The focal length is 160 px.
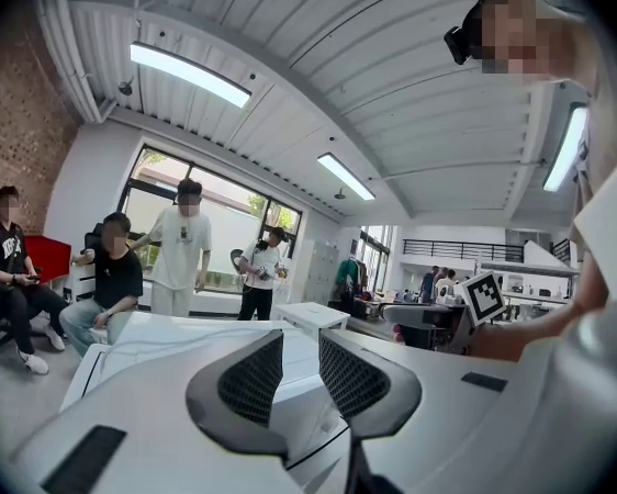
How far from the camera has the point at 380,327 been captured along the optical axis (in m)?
3.365

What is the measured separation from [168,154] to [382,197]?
4.080 m

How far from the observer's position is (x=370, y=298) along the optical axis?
171.58 inches

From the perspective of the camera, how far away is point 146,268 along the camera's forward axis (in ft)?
6.681

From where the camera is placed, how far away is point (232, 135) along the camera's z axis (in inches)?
82.94

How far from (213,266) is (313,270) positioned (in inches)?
80.66

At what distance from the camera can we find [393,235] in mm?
4867

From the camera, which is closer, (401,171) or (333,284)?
(401,171)

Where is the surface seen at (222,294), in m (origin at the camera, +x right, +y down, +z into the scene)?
(-1.661, 0.928, 2.909)

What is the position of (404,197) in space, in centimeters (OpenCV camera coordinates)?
(182.8, -94.9, 286.9)

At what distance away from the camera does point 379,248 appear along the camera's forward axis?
478.2 centimetres

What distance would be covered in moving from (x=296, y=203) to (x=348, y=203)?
4.028 ft

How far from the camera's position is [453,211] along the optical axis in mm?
2680

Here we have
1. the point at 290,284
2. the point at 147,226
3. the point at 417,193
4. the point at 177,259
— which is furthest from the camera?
the point at 290,284

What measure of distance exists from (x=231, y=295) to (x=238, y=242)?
108.9cm

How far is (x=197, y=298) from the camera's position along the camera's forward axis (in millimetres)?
2426

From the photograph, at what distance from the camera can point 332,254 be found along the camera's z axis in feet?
13.157

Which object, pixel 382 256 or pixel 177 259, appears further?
pixel 382 256

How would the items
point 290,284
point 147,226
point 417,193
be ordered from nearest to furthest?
point 147,226 → point 417,193 → point 290,284

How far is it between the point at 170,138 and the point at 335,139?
2.557m

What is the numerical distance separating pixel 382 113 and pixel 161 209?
340.0 cm

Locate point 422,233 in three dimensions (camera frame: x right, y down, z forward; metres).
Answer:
(3.725, -0.455, 4.886)

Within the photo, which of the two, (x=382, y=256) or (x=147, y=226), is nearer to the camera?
(x=147, y=226)
